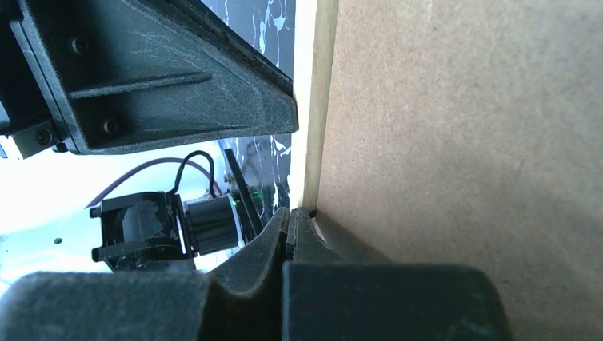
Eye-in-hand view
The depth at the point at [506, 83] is 56 millimetres.
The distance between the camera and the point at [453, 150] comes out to 70 millimetres.
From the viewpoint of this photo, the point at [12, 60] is 117 millimetres away.
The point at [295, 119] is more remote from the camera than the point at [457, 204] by 58 millimetres.
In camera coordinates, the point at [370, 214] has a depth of 108 millimetres.
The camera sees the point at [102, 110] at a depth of 133 millimetres.
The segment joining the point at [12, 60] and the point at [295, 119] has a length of 97 millimetres.
